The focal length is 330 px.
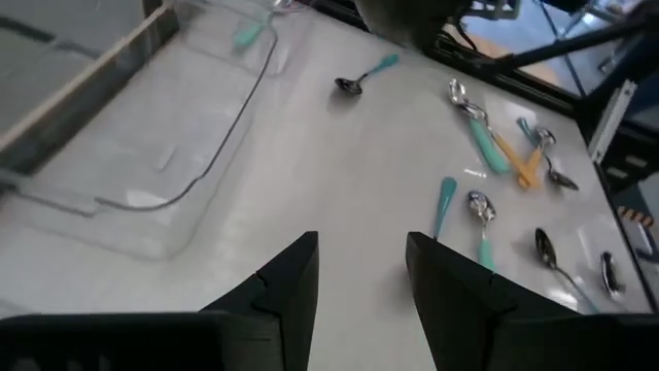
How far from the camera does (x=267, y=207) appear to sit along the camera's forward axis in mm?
359

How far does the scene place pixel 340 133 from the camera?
0.455 m

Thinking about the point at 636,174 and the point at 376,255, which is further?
the point at 636,174

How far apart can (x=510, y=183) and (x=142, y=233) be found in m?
0.487

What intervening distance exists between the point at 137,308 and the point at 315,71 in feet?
1.289

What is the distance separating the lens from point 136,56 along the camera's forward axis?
407 millimetres

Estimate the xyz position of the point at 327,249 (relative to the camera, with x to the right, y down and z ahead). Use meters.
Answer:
(-0.005, 0.064, 0.353)

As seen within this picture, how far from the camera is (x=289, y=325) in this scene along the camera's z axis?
0.066m

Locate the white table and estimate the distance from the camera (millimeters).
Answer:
[340, 176], 413 millimeters

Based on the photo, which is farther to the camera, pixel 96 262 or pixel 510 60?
pixel 510 60

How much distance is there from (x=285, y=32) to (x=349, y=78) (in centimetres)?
13.6

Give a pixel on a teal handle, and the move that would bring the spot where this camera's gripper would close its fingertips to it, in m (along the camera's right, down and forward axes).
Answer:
(386, 62), offset (0.085, -0.243, 0.479)

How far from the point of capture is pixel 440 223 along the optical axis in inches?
16.32

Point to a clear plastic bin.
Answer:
(154,176)

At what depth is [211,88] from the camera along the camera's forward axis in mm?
430

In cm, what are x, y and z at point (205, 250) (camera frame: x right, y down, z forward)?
(-12.0, 5.9, 31.4)

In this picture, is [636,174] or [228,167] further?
[636,174]

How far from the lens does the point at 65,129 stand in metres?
0.331

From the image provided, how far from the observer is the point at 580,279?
1.424ft

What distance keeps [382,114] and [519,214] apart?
0.243 m
